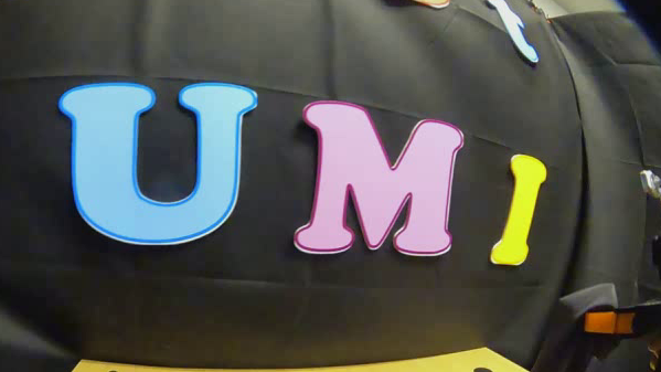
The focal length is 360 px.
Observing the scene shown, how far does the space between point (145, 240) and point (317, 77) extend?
1.487 feet

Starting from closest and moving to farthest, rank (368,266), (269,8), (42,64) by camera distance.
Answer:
(42,64), (269,8), (368,266)

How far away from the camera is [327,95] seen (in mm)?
641

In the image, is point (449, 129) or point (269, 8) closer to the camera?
point (269, 8)

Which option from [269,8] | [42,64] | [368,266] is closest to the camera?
[42,64]

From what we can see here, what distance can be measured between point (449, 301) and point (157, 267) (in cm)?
66.2

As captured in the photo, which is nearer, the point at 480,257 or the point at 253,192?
the point at 253,192

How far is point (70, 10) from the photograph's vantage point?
456 mm

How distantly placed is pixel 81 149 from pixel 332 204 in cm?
45.2

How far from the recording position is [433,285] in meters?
0.756

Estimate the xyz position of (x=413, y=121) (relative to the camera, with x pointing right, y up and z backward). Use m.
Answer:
(0.179, 0.150, -0.714)

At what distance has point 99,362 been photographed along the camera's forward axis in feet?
1.766

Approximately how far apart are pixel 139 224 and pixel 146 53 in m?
0.343

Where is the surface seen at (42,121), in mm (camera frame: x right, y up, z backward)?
(-453, 151, -439)

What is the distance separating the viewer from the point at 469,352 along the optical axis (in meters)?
0.848

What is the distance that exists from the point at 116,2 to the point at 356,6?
1.557 ft

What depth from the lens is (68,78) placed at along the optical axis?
45.8cm

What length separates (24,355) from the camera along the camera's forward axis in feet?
1.390

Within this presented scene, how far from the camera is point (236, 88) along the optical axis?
1.885 feet

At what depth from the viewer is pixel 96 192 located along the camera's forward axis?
481mm

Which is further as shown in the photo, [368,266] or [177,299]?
[368,266]

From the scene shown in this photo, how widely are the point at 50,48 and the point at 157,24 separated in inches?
7.80

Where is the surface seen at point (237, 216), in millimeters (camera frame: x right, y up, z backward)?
(-160, -60, -593)
